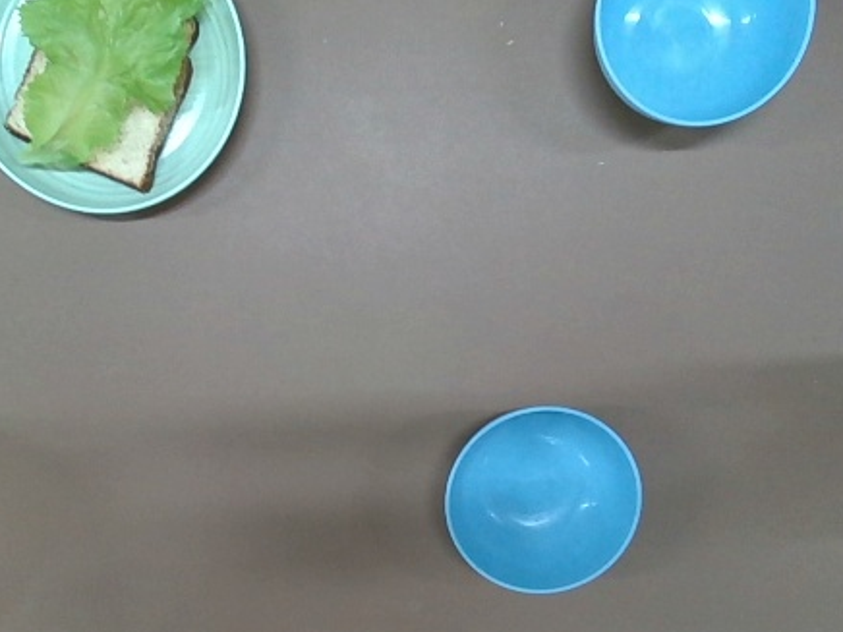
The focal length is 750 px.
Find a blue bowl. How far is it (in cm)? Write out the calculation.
Position in the image: (708, 0)
Opposite edges: (594, 23), (813, 23)
Size in pixels = 813 − 594 = 219 px
Physical size ≈ 13.2 cm
Distance from the camera = focal length × physical size ÷ size in pixels = 750 × 13.2 ÷ 219 = 45.2 cm
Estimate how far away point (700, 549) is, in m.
0.567
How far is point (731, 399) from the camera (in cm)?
54.7
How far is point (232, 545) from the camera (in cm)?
57.8
